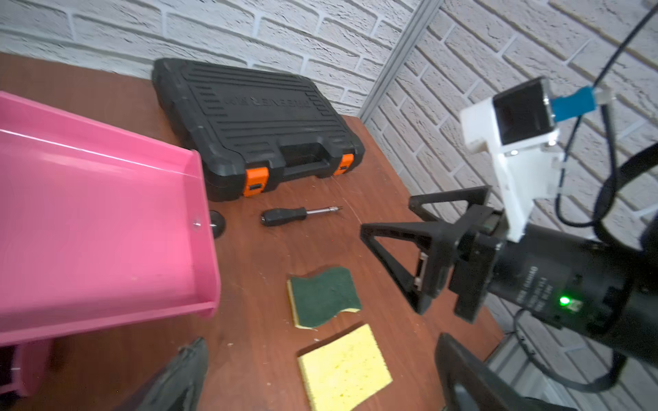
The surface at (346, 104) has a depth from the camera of 0.779 meters.
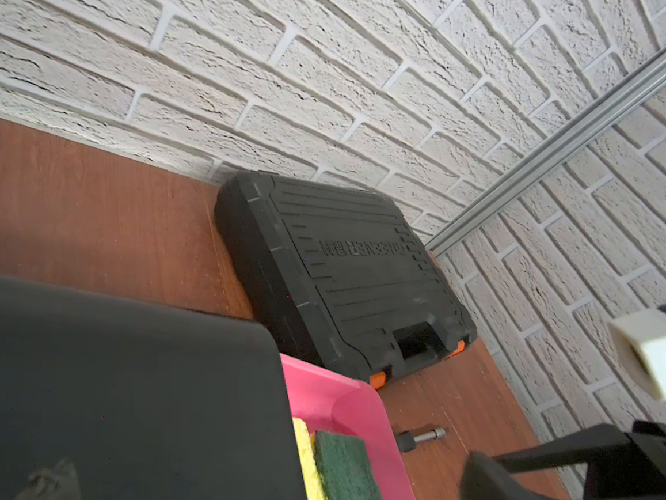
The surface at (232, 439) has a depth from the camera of 0.150 meters.
